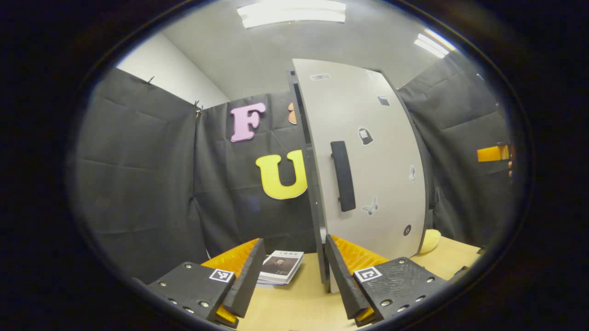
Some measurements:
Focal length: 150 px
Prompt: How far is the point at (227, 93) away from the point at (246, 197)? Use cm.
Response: 265.1 centimeters

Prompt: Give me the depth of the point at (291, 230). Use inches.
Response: 35.6 inches

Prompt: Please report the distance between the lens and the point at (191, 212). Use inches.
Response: 31.9 inches

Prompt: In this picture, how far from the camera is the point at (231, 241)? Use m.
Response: 0.896 meters

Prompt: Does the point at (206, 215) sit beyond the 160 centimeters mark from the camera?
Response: no

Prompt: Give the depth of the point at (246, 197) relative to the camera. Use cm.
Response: 94.6 centimeters

